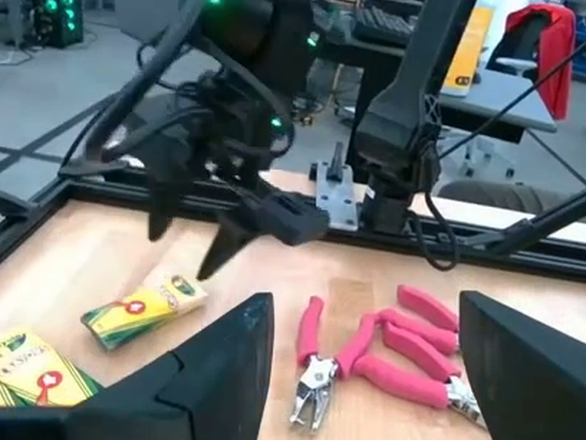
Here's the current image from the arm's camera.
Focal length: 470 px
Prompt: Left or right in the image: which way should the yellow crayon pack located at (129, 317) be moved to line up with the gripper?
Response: Right

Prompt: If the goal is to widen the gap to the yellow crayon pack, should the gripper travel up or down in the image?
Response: Up

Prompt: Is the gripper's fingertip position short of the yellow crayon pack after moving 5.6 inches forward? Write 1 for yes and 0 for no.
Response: 1

